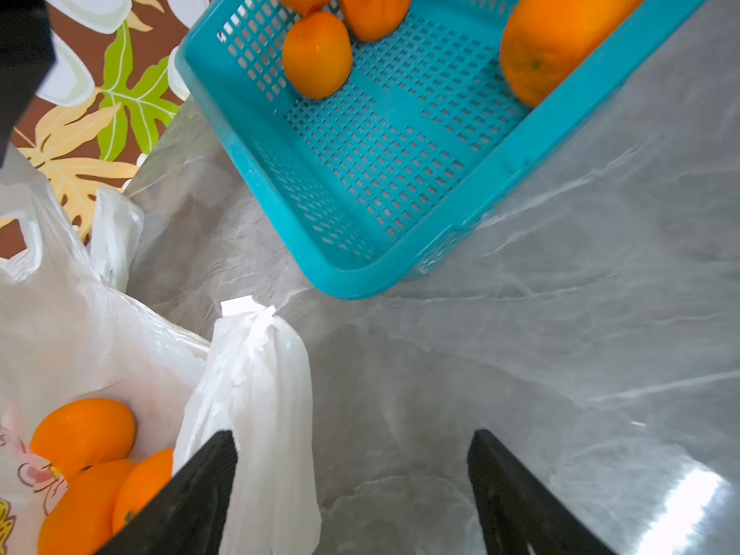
The z-distance from the camera to point 394,180 is 27 cm.
Measured from the camera, the farther of point 633,476 and point 148,280 is point 148,280.
From the lens, point 275,263 is about 30 cm away.
Depth-wise, of point 418,176 and point 488,225, the nearer is point 488,225.
In this image, the depth of point 448,381 is roughly 20 cm.
